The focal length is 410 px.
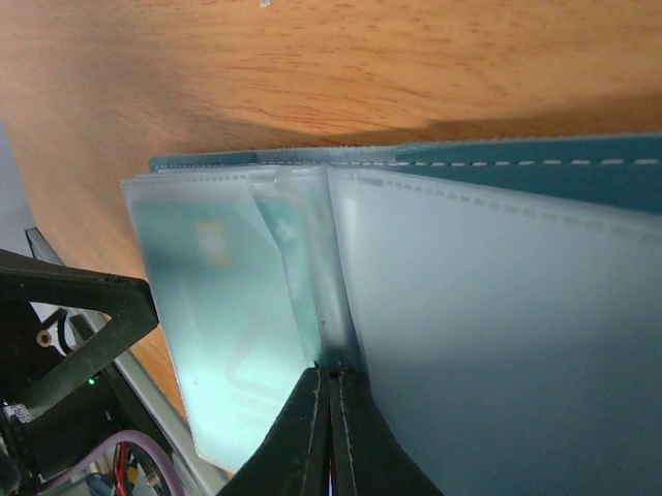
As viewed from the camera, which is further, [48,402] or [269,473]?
[48,402]

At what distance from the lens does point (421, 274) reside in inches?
2.65

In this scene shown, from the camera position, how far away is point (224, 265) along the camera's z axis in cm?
10.0

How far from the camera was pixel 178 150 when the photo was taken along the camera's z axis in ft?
0.433

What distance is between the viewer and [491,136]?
0.057m

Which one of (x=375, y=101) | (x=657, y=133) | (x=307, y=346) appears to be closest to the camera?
(x=657, y=133)

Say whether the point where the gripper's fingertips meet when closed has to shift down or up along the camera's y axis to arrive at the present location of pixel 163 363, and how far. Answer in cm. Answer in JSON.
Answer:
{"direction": "down", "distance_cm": 3.2}

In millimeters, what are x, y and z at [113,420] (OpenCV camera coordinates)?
(-166, 136, 312)

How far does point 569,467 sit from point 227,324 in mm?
81

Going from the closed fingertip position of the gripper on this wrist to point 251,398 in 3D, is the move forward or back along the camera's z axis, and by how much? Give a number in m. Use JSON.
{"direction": "forward", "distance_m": 0.020}

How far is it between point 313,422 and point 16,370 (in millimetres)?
131

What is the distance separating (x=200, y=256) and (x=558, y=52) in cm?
8.6

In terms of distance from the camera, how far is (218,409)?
129 mm

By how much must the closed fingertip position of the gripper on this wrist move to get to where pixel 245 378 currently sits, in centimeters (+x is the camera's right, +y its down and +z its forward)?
(-2.4, 0.4, 1.8)

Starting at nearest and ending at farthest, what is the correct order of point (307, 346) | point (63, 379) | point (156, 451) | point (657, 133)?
point (657, 133)
point (307, 346)
point (63, 379)
point (156, 451)

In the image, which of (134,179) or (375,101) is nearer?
(375,101)

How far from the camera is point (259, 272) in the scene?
94 millimetres

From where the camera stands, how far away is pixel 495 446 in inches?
2.70

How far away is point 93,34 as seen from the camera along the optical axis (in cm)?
15.7

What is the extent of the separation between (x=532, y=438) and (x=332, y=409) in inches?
1.29

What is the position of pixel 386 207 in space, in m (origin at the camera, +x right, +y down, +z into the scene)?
(0.010, -0.006, 0.068)

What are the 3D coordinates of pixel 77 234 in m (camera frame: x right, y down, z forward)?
(-0.185, -0.008, 0.298)

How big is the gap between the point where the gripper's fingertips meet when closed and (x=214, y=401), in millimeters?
52

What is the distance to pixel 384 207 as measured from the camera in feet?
0.225

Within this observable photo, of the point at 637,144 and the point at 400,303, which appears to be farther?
the point at 400,303

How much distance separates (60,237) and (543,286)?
0.403 metres
